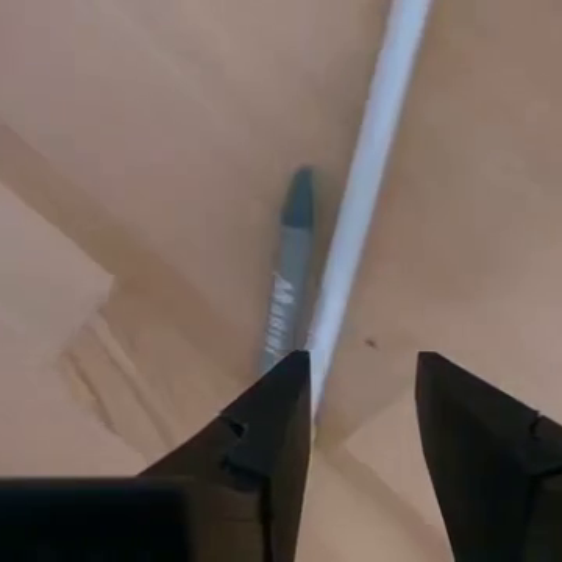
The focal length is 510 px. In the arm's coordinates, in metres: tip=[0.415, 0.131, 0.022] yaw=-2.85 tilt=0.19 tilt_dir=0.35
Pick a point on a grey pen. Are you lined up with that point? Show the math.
Grey pen: pixel (283, 297)
Going straight down, the gripper lands at: (379, 320)
Gap right in the image: about -0.025 m
Gap up in the image: about 0.006 m
Image right, in the arm's axes = (cos(yaw), sin(yaw)) = (cos(-2.85), sin(-2.85)) = (-0.958, -0.287)
Image up, in the arm's axes = (-sin(yaw), cos(yaw)) = (0.287, -0.958)
Move = gap right * image right + gap up * image up = -0.025 * (-0.958, -0.287) + 0.006 * (0.287, -0.958) = (0.026, 0.001) m
Target = tip + move = (0.415, 0.131) + (0.026, 0.001) = (0.441, 0.132) m
Distance to move = sqrt(0.026^2 + 0.001^2) = 0.026 m
Lined up (within 0.02 m)? 0.026 >= 0.02, so no
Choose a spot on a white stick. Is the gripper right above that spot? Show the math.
White stick: pixel (362, 186)
Going straight down, the gripper lands at: (379, 320)
Gap right in the image: about -0.005 m
Gap up in the image: about 0.036 m
Image right, in the arm's axes = (cos(yaw), sin(yaw)) = (cos(-2.85), sin(-2.85)) = (-0.958, -0.287)
Image up, in the arm's axes = (-sin(yaw), cos(yaw)) = (0.287, -0.958)
Move = gap right * image right + gap up * image up = -0.005 * (-0.958, -0.287) + 0.036 * (0.287, -0.958) = (0.015, -0.033) m
Target = tip + move = (0.415, 0.131) + (0.015, -0.033) = (0.430, 0.098) m
Distance to move = sqrt(0.015^2 + (-0.033)^2) = 0.036 m
Lined up (within 0.02 m)? 0.036 >= 0.02, so no
